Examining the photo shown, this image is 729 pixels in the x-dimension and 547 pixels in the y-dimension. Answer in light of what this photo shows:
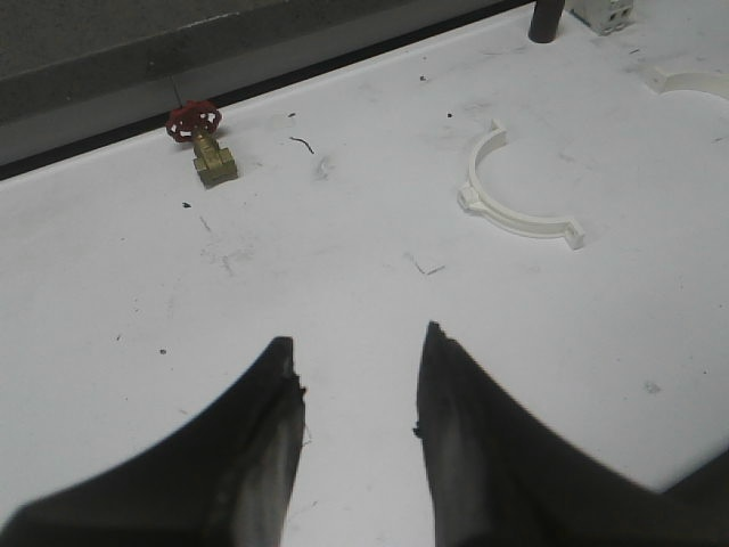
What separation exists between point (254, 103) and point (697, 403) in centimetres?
47.0

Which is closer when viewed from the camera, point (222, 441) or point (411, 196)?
point (222, 441)

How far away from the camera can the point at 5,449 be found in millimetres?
374

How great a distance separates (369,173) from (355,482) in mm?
272

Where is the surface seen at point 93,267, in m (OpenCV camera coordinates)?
(-0.223, 0.016, 0.463)

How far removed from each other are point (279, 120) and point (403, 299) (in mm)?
242

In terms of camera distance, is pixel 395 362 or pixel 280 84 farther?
pixel 280 84

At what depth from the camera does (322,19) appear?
56.2 cm

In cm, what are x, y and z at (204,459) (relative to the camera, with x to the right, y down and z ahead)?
(-2.1, 2.7, 7.3)

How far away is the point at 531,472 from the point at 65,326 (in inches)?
17.24

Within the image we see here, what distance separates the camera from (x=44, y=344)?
420mm

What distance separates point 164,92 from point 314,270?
246mm

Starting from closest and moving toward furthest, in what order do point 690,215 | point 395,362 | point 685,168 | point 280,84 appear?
point 395,362, point 690,215, point 685,168, point 280,84

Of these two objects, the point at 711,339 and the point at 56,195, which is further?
the point at 56,195

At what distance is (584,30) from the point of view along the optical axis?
0.646 meters

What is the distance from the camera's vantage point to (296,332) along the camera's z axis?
0.422m

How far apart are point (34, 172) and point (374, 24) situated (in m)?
0.370

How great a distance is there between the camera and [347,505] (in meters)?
0.349

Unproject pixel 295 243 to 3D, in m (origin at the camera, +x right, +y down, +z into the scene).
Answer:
(-0.059, -0.004, 0.472)

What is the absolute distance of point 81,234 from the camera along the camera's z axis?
483 mm

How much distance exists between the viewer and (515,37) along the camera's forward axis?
64.1cm

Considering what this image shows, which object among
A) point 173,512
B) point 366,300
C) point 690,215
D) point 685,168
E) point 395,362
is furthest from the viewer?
point 685,168

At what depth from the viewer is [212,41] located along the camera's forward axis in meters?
0.521
